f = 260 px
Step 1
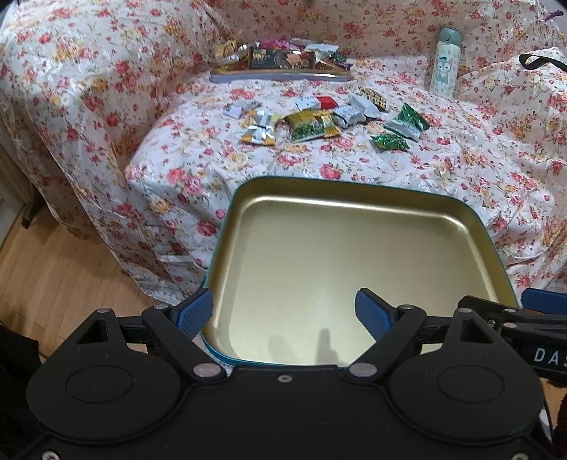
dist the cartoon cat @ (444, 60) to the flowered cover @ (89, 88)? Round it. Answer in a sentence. The flowered cover @ (89, 88) lies at a distance from the cartoon cat @ (444, 60) of about 73cm.
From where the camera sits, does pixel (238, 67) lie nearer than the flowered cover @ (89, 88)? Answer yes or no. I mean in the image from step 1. No
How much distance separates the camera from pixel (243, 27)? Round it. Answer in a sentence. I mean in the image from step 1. Relative to the camera, pixel (243, 27) sits at a depth of 53cm.
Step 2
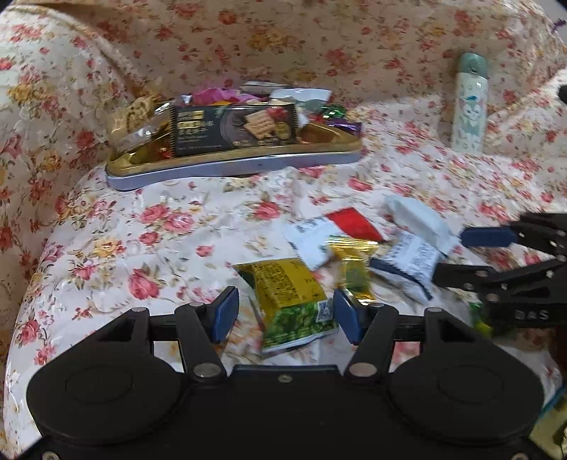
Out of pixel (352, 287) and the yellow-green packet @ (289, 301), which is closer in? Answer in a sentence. Weighing pixel (352, 287) against the yellow-green packet @ (289, 301) for camera distance, the nearer is the yellow-green packet @ (289, 301).
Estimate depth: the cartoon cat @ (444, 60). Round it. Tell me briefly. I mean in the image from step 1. The depth of the cartoon cat @ (444, 60) is 45cm.
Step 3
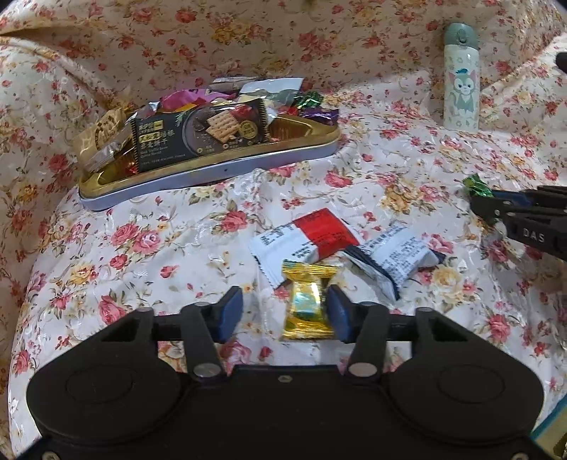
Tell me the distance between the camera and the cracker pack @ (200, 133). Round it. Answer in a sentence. From the viewpoint of this photo, the cracker pack @ (200, 133) is 23cm away.
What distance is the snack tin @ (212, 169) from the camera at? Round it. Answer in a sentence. From where the picture was taken, the snack tin @ (212, 169) is about 23cm away.
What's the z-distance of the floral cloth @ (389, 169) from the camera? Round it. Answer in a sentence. The distance between the lens and the floral cloth @ (389, 169) is 26cm.
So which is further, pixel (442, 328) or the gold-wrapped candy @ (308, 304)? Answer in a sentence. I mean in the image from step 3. Comparing the gold-wrapped candy @ (308, 304) and pixel (442, 328), the more distant object is the gold-wrapped candy @ (308, 304).
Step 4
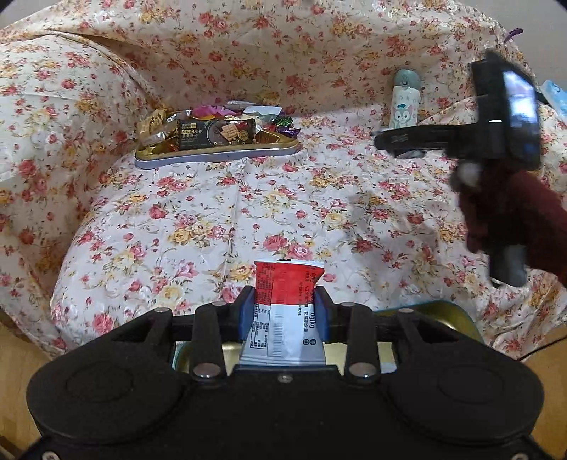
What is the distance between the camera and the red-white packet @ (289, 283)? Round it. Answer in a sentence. The camera sees the red-white packet @ (289, 283) at a depth of 15cm.
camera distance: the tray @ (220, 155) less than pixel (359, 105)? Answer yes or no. Yes
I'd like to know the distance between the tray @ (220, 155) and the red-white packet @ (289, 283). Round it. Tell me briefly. The tray @ (220, 155) and the red-white packet @ (289, 283) are 33cm apart.
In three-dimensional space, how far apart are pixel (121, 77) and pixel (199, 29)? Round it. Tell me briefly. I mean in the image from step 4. As the crow flies, pixel (121, 77) to pixel (199, 29) is 18cm.
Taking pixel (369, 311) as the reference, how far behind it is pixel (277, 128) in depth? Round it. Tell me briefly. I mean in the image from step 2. Along the depth axis, pixel (277, 128) lies beyond pixel (369, 311) by 16cm.
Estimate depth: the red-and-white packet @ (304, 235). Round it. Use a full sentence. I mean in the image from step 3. The distance from the camera to the red-and-white packet @ (304, 235) comes out to 19cm.
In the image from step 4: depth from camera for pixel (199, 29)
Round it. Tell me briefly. From the lens, pixel (199, 29) is about 37cm away.
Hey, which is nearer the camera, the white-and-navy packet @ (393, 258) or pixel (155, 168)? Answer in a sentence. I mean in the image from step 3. Out of the white-and-navy packet @ (393, 258) and pixel (155, 168), closest to the camera is the white-and-navy packet @ (393, 258).
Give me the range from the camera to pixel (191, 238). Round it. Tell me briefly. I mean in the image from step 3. The camera depth at pixel (191, 238) is 20cm.
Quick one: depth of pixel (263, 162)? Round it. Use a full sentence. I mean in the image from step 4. The distance from the camera to pixel (263, 162) comes out to 43cm.
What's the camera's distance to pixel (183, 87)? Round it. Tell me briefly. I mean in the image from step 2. The range from the camera to pixel (183, 87) is 35cm.
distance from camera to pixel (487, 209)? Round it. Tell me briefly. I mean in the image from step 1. The picture puts pixel (487, 209) at a depth of 30cm.
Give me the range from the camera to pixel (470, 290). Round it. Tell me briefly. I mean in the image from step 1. The estimated depth of pixel (470, 290) from the camera is 24cm.
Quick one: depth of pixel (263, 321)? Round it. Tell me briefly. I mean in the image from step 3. The camera is separated from pixel (263, 321) by 16cm.
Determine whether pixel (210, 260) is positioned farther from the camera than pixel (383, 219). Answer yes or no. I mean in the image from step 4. No
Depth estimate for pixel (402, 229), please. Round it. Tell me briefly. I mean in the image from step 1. Pixel (402, 229) appears at a camera distance of 30cm.
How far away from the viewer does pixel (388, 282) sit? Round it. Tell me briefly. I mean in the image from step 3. The distance between the lens and pixel (388, 282) is 15cm.
